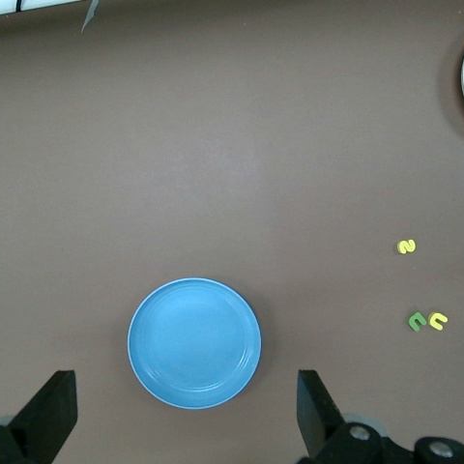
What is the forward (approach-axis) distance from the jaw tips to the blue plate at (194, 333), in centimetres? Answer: About 39.9 centimetres.
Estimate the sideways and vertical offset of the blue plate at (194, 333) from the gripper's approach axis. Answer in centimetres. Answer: Left: 1.6 centimetres; down: 12.1 centimetres.
